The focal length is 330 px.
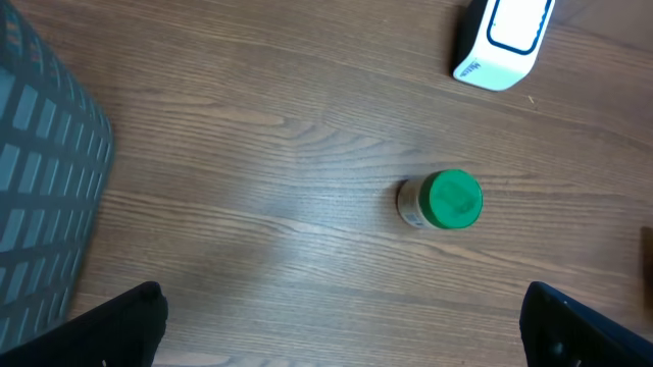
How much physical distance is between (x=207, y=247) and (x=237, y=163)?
0.102 m

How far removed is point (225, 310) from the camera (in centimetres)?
37.5

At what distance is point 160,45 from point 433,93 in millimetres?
353

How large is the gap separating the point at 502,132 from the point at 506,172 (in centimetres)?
6.0

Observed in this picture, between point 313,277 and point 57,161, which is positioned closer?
point 57,161

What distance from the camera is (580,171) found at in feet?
1.638

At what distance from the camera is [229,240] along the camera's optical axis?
15.10 inches

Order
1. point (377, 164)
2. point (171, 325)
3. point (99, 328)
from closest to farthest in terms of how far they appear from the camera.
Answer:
1. point (99, 328)
2. point (171, 325)
3. point (377, 164)

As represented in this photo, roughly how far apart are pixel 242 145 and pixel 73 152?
172 millimetres

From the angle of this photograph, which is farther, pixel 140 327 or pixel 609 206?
pixel 609 206

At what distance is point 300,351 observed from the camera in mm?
388

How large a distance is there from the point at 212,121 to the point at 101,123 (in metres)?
0.116

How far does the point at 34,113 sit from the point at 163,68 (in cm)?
21.2

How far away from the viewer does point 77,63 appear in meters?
0.368

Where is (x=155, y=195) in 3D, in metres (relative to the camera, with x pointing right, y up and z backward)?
(-0.195, -0.012, -0.372)

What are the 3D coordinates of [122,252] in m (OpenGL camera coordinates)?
(-0.225, -0.074, -0.359)

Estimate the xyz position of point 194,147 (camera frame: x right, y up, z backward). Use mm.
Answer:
(-157, 44, -386)

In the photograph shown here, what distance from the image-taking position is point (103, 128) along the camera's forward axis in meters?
0.310

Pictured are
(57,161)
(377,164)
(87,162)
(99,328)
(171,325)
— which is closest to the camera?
(99,328)

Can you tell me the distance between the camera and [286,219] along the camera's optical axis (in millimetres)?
399

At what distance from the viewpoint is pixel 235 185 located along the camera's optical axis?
0.391 meters

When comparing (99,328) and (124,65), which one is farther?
(124,65)

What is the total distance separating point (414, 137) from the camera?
44.6 centimetres
